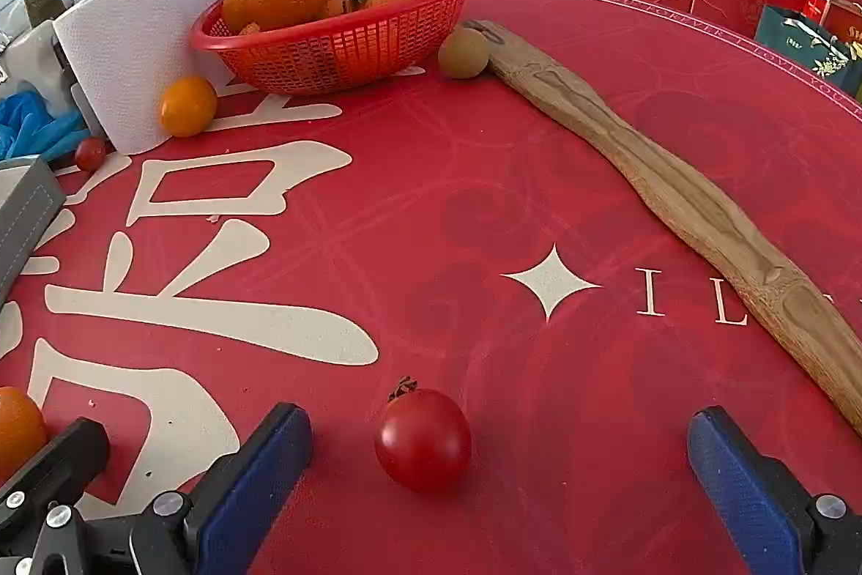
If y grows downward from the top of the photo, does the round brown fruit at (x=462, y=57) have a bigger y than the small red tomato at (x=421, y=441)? no
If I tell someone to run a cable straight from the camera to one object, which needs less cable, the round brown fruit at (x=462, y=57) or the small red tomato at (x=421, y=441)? the small red tomato
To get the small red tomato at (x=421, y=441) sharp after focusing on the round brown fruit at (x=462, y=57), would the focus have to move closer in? yes
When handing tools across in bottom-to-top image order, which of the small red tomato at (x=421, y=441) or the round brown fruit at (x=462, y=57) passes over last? the round brown fruit
